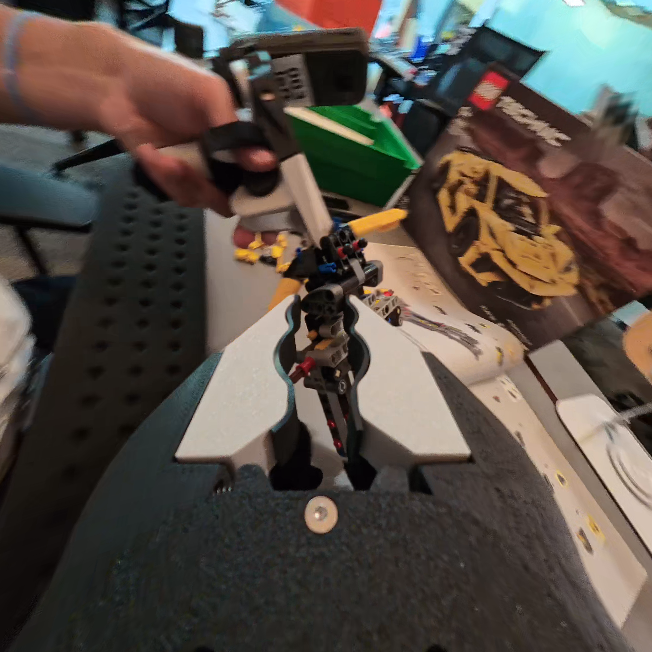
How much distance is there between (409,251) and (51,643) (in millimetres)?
556

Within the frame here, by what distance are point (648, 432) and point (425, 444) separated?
265.5 centimetres

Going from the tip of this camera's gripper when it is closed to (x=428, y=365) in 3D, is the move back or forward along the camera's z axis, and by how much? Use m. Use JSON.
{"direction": "back", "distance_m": 0.063}

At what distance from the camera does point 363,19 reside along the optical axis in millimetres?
1041

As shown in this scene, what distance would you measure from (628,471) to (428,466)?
548mm

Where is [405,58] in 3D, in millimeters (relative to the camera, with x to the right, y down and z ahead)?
(860, -2898, 2968)

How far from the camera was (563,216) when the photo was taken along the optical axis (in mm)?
370

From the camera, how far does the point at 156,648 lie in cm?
3.6

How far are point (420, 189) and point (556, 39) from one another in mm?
5252

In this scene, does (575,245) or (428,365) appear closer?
(428,365)

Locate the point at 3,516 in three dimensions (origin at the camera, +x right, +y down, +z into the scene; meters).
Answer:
(-0.165, 0.098, 0.140)

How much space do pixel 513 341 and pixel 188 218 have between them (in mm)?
455

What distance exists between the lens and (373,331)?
0.104 metres

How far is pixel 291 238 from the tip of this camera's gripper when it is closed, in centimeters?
28.0

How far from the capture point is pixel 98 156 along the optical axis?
3.766 feet

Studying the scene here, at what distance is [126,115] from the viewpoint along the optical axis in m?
0.189

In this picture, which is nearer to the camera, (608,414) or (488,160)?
(488,160)

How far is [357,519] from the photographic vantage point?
0.049 m

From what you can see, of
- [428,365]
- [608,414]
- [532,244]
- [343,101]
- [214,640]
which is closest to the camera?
[214,640]

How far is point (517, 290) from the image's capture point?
1.395ft

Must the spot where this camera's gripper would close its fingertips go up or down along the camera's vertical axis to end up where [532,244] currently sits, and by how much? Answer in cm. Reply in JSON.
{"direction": "up", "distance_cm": 10.5}

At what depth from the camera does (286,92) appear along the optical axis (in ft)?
0.751

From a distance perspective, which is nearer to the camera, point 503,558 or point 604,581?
point 503,558

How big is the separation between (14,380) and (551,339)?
58.8 cm

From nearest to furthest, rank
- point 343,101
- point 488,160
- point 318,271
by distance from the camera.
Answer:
point 318,271, point 343,101, point 488,160

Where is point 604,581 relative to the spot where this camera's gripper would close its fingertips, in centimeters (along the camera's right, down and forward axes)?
(28.5, 27.6, 12.7)

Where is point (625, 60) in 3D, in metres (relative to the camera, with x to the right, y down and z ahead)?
(3.202, -2.832, 2.923)
